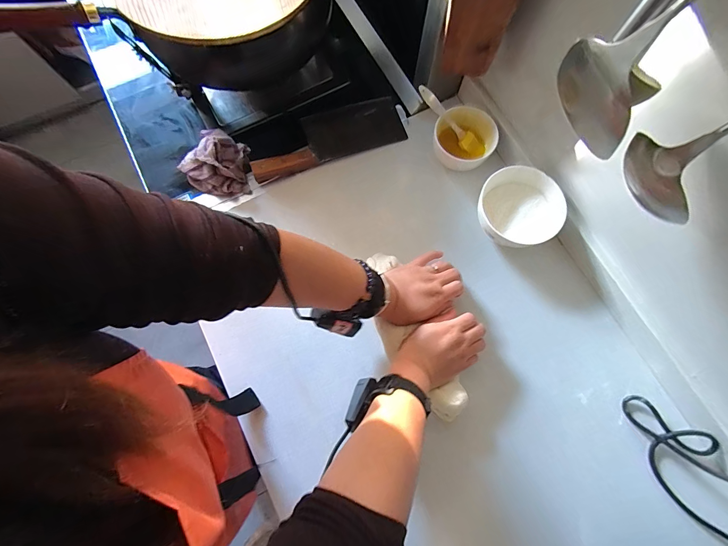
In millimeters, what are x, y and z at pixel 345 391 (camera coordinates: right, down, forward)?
(-29, 184, 530)

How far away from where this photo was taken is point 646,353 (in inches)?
20.95

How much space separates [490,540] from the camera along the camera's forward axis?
0.485 m

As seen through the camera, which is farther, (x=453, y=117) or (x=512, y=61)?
(x=453, y=117)

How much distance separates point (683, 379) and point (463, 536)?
40.4 centimetres

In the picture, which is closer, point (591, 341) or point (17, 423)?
point (17, 423)

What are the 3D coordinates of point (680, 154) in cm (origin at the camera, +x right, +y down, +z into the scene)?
(26.1, -9.7, 28.1)

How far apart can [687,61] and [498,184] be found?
0.877 ft

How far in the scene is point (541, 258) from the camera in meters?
0.574

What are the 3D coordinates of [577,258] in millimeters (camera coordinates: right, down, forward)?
(352, -24, 563)

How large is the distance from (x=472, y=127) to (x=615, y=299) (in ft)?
1.213

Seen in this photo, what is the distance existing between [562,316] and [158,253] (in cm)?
57.6

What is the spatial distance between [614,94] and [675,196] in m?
0.113

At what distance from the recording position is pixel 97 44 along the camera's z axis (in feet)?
2.365

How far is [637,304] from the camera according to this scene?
0.522 m

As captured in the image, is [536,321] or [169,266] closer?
[169,266]

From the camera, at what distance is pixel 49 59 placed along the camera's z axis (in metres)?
1.492

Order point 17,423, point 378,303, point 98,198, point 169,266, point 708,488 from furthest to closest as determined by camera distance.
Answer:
point 708,488, point 378,303, point 169,266, point 98,198, point 17,423

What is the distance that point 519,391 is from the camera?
0.526 metres

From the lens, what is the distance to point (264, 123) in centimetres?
64.2

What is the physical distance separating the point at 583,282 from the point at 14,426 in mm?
659

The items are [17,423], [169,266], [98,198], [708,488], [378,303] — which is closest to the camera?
[17,423]

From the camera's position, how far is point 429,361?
1.515ft
